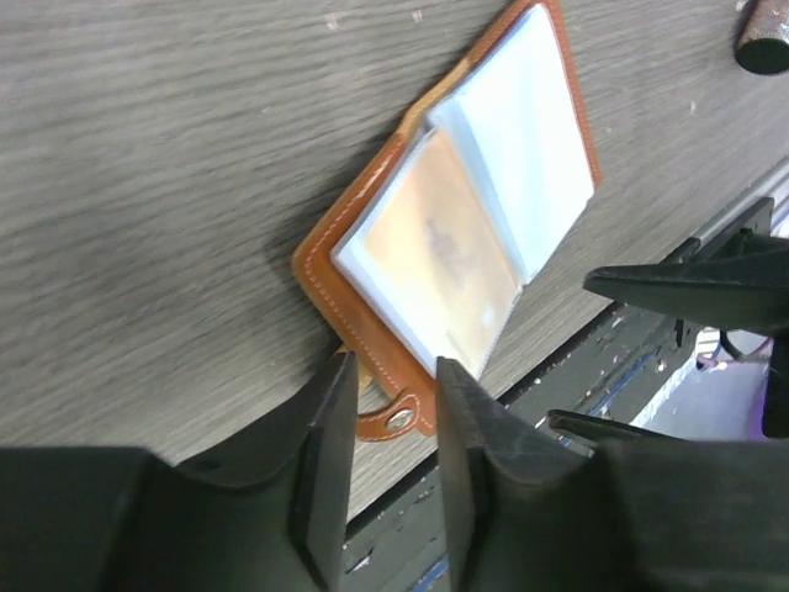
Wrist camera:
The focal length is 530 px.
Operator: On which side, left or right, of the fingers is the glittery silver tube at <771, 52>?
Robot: Right, that's it.
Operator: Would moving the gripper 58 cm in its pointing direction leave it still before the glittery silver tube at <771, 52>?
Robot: no
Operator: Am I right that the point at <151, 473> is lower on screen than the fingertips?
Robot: Yes.
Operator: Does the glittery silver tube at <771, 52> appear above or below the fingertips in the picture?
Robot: In the picture, the glittery silver tube at <771, 52> is above the fingertips.
